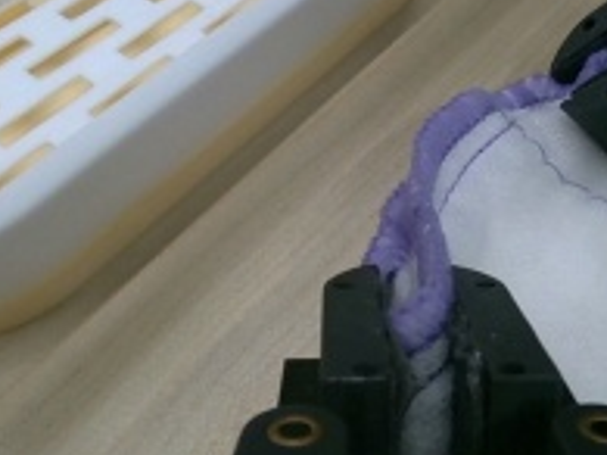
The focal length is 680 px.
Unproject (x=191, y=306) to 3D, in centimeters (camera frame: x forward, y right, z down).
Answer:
(12.3, -2.0, 1.4)

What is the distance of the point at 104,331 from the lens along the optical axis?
0.394 ft

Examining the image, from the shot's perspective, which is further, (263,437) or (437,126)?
(437,126)

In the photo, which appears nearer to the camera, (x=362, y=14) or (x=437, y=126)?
(x=437, y=126)

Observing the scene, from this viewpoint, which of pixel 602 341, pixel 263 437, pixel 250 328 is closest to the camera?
pixel 263 437

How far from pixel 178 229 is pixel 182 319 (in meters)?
0.020

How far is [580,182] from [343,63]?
63mm

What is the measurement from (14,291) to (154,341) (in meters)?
0.024

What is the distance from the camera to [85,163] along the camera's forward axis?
0.111 meters

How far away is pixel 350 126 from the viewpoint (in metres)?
0.150

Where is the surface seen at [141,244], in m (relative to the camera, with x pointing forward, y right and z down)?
(0.130, -0.030, 0.003)

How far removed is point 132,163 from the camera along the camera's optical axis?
0.389 ft

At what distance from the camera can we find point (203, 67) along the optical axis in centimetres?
12.4

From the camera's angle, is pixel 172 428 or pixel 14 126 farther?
pixel 14 126

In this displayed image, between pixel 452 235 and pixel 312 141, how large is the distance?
0.043m

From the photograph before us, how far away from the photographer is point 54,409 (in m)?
0.112

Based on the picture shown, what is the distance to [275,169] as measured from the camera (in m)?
0.142

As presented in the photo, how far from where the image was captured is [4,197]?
10.6 centimetres

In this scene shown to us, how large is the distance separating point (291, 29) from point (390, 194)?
0.039 metres

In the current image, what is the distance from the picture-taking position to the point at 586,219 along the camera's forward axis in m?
0.119

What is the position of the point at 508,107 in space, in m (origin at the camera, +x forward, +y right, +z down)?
(0.135, 0.042, -0.024)

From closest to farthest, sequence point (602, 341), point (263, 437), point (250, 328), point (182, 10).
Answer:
point (263, 437)
point (602, 341)
point (250, 328)
point (182, 10)

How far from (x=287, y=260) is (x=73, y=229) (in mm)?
38
